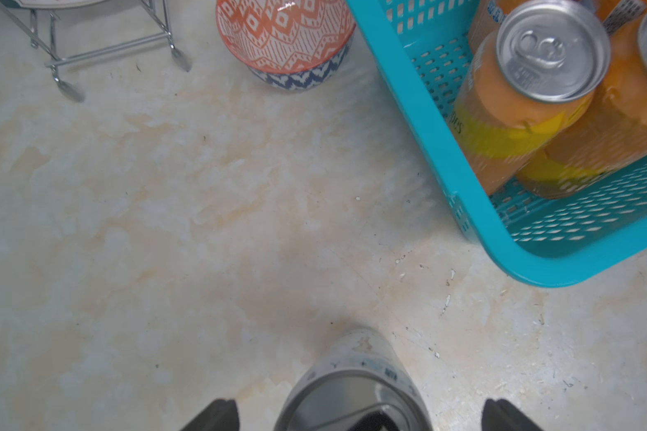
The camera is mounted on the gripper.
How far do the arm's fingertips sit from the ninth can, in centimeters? 0.6 cm.
